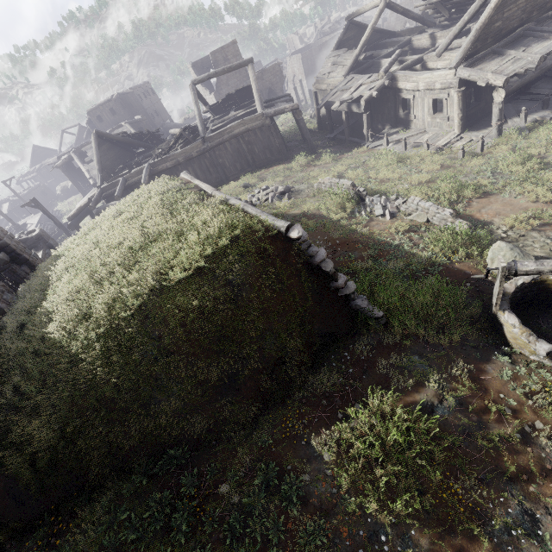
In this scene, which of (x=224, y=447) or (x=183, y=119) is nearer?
(x=224, y=447)

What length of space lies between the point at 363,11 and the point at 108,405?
1178 inches

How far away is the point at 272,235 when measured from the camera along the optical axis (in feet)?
17.8

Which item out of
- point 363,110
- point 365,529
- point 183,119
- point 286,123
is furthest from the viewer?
point 183,119

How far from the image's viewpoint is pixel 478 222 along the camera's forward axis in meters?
9.05

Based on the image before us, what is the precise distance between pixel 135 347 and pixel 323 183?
466 inches

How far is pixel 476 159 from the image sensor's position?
42.8ft

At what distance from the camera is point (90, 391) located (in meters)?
4.75

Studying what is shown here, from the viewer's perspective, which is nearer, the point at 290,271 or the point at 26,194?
the point at 290,271

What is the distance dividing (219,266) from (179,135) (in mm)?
19182

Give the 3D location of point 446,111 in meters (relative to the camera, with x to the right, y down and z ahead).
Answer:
(9.48, -9.15, 15.37)

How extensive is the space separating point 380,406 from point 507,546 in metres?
2.05

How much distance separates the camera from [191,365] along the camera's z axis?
5.07 metres

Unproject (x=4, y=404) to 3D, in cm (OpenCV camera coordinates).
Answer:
(-485, 229, 494)

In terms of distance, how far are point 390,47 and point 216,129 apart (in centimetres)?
1670

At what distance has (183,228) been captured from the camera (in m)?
6.17

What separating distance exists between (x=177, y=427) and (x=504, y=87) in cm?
1838

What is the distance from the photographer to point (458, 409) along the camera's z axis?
4648 millimetres

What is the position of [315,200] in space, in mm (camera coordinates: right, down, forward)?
(1898, -3651, 13352)

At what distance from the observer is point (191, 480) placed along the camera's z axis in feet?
14.4

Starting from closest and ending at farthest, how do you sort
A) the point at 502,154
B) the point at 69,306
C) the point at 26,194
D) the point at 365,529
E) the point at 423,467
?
the point at 365,529
the point at 423,467
the point at 69,306
the point at 502,154
the point at 26,194

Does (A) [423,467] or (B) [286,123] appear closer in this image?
(A) [423,467]

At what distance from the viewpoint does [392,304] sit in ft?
21.1
